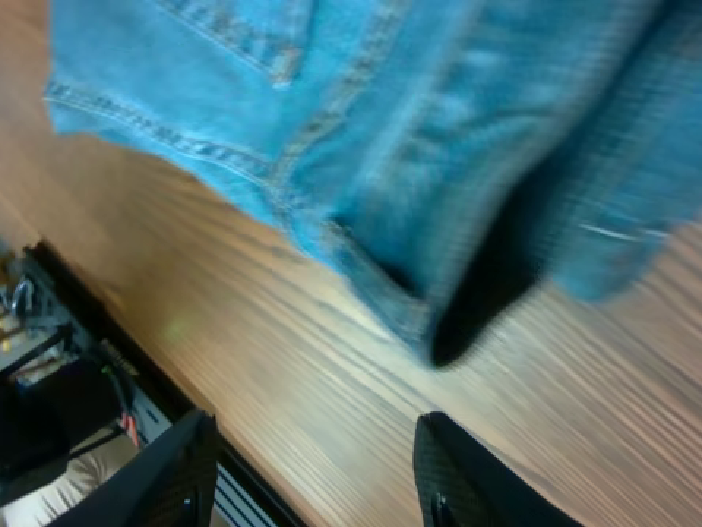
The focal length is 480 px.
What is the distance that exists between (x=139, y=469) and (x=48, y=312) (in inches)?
17.25

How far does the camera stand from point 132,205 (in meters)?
0.346

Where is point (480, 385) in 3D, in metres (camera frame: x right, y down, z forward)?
(0.066, 0.063, 0.250)

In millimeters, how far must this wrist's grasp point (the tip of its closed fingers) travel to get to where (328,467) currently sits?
266

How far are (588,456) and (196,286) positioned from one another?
261mm

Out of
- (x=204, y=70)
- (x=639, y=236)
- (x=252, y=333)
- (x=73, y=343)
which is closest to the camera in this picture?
(x=639, y=236)

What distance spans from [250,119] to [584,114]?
0.163 meters

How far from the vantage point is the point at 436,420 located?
8.7 centimetres

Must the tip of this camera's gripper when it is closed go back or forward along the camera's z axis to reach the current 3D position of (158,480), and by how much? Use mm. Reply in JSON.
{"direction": "back", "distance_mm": 32}

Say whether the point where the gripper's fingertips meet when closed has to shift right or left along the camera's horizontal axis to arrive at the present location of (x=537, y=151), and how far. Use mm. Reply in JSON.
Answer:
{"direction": "right", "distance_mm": 78}

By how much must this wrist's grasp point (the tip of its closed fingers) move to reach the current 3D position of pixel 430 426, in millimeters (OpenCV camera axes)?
(22, -5, -8)

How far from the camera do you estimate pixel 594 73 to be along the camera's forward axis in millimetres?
174

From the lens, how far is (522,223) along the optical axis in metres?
0.201

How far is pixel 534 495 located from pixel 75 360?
1.406ft

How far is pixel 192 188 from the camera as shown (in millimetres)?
305

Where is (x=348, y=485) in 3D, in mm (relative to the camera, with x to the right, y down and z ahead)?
(-2, 155, 333)

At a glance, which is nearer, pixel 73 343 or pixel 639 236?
pixel 639 236

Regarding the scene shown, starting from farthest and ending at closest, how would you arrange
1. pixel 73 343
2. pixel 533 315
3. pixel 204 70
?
pixel 73 343
pixel 204 70
pixel 533 315

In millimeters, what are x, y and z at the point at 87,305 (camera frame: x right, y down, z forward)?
(-248, 39, 426)

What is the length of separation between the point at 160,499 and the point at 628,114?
0.622 feet

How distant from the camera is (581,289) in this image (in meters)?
0.207

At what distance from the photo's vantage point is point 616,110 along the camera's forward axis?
0.582 ft

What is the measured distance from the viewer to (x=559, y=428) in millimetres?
236

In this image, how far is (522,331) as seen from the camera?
22.8cm

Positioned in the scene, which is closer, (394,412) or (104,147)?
(394,412)

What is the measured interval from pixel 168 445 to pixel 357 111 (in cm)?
18.4

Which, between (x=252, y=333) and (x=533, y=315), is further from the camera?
(x=252, y=333)
